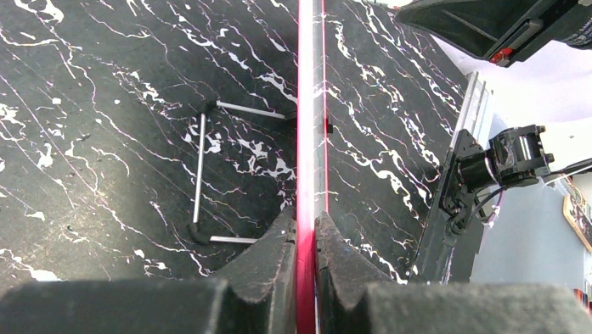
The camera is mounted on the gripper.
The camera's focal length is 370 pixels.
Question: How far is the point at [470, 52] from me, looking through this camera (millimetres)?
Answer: 293 mm

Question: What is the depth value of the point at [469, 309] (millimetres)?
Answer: 30 mm

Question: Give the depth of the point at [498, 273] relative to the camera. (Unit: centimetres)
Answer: 62.9 cm

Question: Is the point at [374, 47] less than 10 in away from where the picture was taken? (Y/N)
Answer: N

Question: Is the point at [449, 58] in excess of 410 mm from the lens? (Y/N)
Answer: Y

